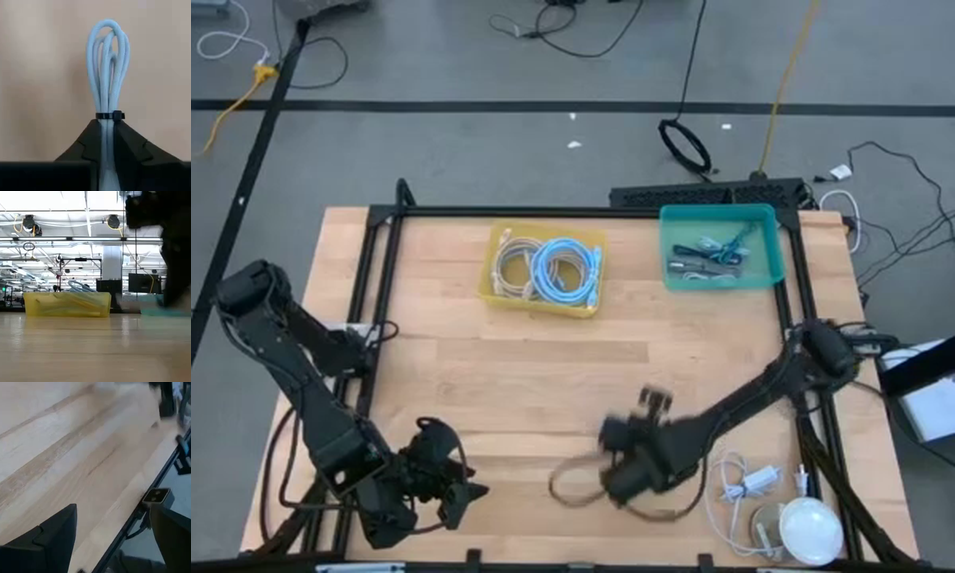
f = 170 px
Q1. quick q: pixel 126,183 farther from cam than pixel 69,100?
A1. No.

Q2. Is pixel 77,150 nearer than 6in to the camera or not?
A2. Yes.

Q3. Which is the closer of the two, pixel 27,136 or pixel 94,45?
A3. Pixel 94,45.

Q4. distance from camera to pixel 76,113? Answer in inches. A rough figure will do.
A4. Around 6in.

